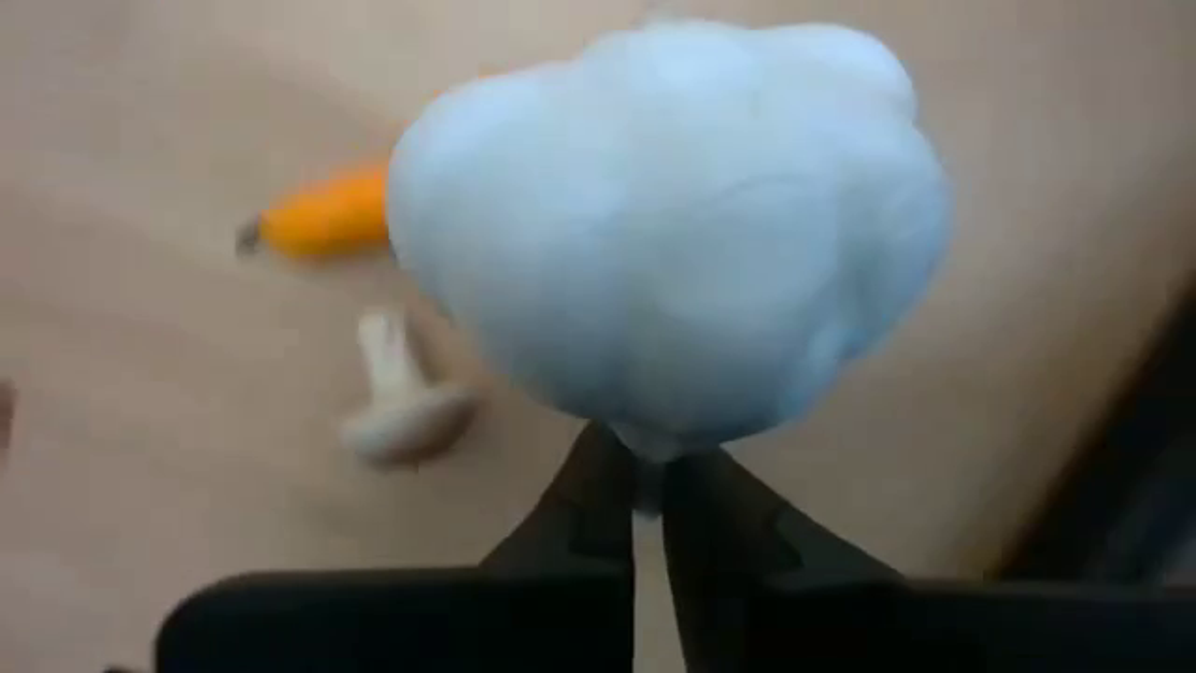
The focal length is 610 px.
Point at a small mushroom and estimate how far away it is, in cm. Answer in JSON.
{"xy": [413, 421], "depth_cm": 14.8}
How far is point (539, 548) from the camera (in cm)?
6.2
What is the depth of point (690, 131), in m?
0.070
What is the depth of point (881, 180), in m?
0.073
